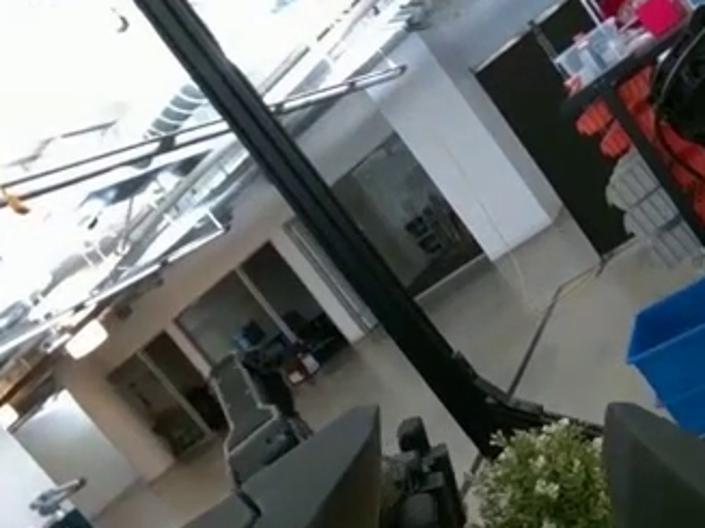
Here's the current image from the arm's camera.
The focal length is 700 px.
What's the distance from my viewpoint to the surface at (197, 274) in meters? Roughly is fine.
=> 5.7
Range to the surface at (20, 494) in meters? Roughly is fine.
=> 5.1
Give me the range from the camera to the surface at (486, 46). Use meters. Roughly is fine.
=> 5.2
